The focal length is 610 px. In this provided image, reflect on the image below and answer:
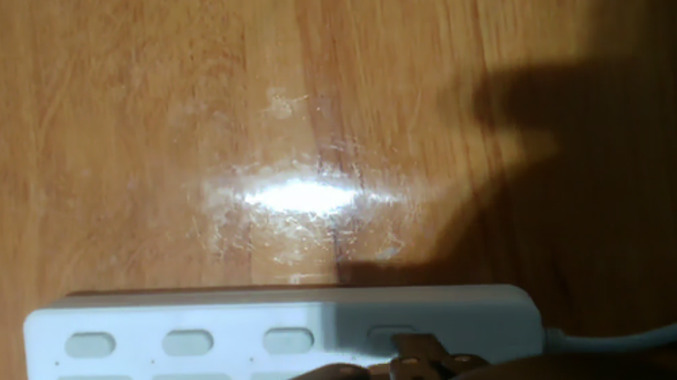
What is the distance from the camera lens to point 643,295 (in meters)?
0.27

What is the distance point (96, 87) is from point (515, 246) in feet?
0.66

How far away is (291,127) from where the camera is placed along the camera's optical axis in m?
0.28

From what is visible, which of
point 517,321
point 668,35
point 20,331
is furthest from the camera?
point 20,331

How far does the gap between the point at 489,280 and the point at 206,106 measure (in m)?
0.15

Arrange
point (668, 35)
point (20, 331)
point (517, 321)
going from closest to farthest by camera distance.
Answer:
point (517, 321) < point (668, 35) < point (20, 331)

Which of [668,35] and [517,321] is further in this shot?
[668,35]

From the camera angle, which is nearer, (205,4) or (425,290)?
(425,290)

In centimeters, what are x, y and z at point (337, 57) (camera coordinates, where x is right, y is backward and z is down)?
(0.0, -27.3, -5.9)

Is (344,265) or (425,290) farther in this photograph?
(344,265)

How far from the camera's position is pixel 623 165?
26.7 centimetres

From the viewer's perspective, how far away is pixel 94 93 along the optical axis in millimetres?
281

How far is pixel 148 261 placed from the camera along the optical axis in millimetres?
282

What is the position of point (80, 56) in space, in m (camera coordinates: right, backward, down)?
(-0.119, -0.281, -0.062)

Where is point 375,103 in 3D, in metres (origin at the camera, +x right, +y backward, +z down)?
(0.016, -0.273, -0.038)

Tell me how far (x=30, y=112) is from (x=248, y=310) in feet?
0.47

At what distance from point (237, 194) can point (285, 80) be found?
56 millimetres

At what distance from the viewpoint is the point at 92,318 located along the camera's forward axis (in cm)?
24.9

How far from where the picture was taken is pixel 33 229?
285 millimetres

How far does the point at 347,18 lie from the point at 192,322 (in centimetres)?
14.7

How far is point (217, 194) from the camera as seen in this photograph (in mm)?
279

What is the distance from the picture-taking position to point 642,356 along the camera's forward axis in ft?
0.88

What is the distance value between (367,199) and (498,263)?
0.06 m
